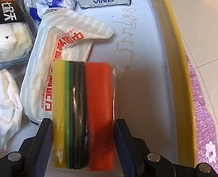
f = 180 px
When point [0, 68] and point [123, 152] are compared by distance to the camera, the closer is point [123, 152].
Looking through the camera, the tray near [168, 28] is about 126 millimetres away.
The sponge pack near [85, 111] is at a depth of 117 millimetres.
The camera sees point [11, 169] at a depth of 65 millimetres.
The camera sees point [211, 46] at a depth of 954 millimetres.
